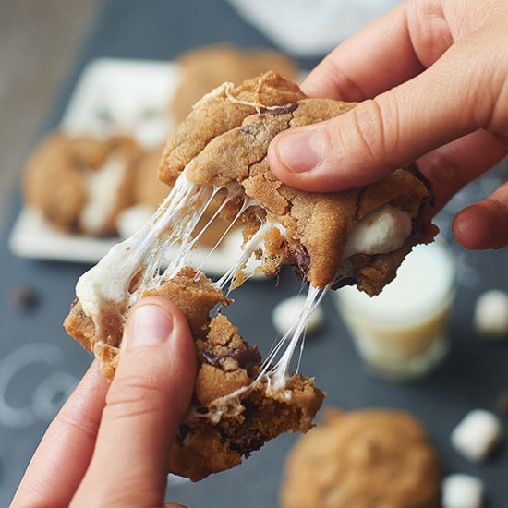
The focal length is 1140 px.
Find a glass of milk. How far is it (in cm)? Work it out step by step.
Pixel: (405, 315)
Opposite edges: (371, 368), (447, 247)
Apparent size = √((447 − 371)² + (368 − 247)²) = 143 px
Physical size ≈ 7.1 cm
Distance = focal length × physical size ÷ apparent size = 1140 × 7.1 ÷ 143 = 56.6 cm
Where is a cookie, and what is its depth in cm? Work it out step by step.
Pixel: (268, 235)
Opposite edges: (174, 468), (315, 100)
Apparent size = √((315 − 174)² + (468 − 100)²) = 394 px
Physical size ≈ 14.0 cm
Distance = focal length × physical size ÷ apparent size = 1140 × 14.0 ÷ 394 = 40.5 cm
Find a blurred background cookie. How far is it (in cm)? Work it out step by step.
Pixel: (222, 71)
Opposite edges: (176, 90), (287, 56)
Apparent size = √((287 − 176)² + (90 − 56)²) = 116 px
Physical size ≈ 6.7 cm
Distance = focal length × physical size ÷ apparent size = 1140 × 6.7 ÷ 116 = 65.8 cm
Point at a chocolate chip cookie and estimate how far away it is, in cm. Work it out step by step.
Pixel: (81, 181)
Opposite edges: (23, 189), (133, 174)
Apparent size = √((133 − 23)² + (189 − 174)²) = 111 px
Physical size ≈ 6.3 cm
Distance = focal length × physical size ÷ apparent size = 1140 × 6.3 ÷ 111 = 64.7 cm
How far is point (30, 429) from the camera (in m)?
0.59
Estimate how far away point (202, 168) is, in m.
0.40
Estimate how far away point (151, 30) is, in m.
0.77
